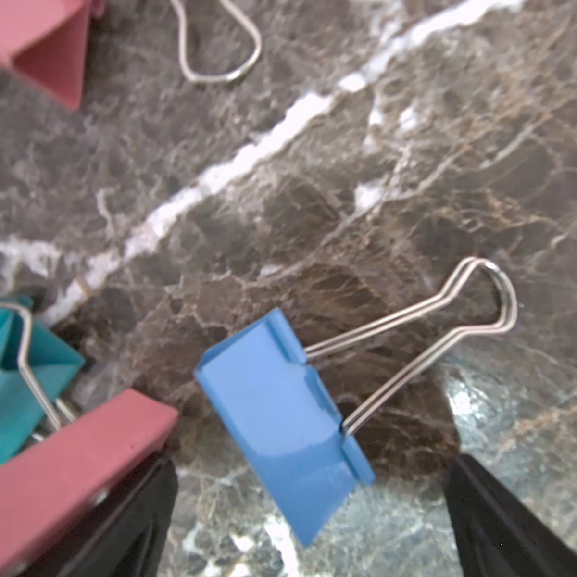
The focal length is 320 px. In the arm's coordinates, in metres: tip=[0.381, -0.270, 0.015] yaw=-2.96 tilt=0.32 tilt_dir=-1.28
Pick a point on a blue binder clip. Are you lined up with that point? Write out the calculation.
Blue binder clip: at (308, 467)
Where the gripper would land: (309, 471)
Gap right in the image: about 0.000 m
Gap up in the image: about 0.008 m
Image right, in the arm's axes = (cos(yaw), sin(yaw)) = (cos(-2.96), sin(-2.96)) = (-0.984, -0.181)
Image up, in the arm's axes = (-sin(yaw), cos(yaw)) = (0.181, -0.984)
Move = gap right * image right + gap up * image up = 0.000 * (-0.984, -0.181) + 0.008 * (0.181, -0.984) = (0.001, -0.008) m
Target = tip + move = (0.381, -0.270) + (0.001, -0.008) = (0.382, -0.278) m
Length of the move = sqrt(0.001^2 + (-0.008)^2) = 0.008 m
Lined up (within 0.02 m)? 0.008 < 0.02, so yes
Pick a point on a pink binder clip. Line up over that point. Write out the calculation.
Pink binder clip: at (29, 34)
Where the gripper would land: (309, 471)
Gap right in the image: about -0.057 m
Gap up in the image: about 0.104 m
Image right, in the arm's axes = (cos(yaw), sin(yaw)) = (cos(-2.96), sin(-2.96)) = (-0.984, -0.181)
Image up, in the arm's axes = (-sin(yaw), cos(yaw)) = (0.181, -0.984)
Move = gap right * image right + gap up * image up = -0.057 * (-0.984, -0.181) + 0.104 * (0.181, -0.984) = (0.075, -0.092) m
Target = tip + move = (0.381, -0.270) + (0.075, -0.092) = (0.456, -0.362) m
Length of the move = sqrt(0.075^2 + (-0.092)^2) = 0.119 m
Already lined up (within 0.02 m)? 0.119 >= 0.02, so no
